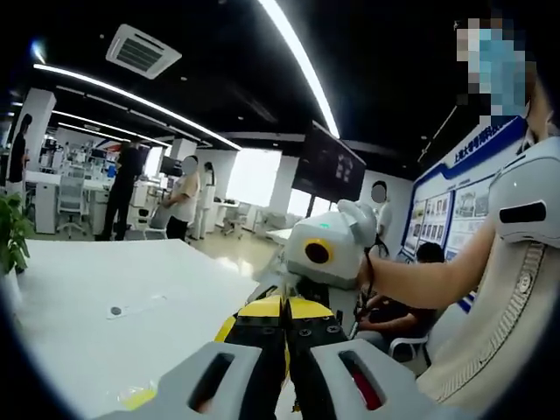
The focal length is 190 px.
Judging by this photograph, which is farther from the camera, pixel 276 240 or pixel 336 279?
pixel 276 240

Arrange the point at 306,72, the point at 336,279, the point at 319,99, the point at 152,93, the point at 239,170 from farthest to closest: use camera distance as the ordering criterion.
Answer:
the point at 239,170
the point at 152,93
the point at 319,99
the point at 306,72
the point at 336,279

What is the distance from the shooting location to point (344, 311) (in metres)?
0.146

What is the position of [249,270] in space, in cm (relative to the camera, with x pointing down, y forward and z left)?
(99.4, 289.0, 55.4)

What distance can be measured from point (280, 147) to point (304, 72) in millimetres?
3832

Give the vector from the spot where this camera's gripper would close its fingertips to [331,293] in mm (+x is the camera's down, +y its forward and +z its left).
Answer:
(31, 39, -49)

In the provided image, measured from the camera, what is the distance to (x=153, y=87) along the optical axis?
2410 millimetres

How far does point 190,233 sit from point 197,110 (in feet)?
9.510

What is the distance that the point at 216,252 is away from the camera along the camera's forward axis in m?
3.259

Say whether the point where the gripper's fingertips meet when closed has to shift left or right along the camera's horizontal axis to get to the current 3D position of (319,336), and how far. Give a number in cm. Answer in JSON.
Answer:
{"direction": "right", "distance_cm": 1.8}

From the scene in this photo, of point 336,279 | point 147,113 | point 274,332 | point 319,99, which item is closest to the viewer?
point 274,332

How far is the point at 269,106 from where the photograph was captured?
3202 mm

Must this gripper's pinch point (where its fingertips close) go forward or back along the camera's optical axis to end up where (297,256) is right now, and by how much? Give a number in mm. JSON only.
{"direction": "forward", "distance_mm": 48}

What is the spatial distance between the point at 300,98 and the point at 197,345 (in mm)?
3322

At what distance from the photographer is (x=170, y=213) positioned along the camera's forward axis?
2.008 meters

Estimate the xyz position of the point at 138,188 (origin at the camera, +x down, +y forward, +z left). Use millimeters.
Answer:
(-650, 4316, 4383)

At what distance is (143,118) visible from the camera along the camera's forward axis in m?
3.970

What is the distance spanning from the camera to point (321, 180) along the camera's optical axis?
0.943m

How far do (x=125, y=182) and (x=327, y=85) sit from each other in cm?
319.0

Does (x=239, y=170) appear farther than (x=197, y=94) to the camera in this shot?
Yes

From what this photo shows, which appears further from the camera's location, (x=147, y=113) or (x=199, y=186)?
(x=147, y=113)

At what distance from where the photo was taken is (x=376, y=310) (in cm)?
98.0

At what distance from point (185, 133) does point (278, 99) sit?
160.18 inches

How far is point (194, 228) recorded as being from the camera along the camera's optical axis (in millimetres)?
3630

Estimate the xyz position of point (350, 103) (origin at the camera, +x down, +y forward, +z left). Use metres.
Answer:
(-1.612, 2.345, -1.012)

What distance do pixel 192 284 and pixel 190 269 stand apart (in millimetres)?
157

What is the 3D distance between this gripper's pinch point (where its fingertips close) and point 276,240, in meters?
2.309
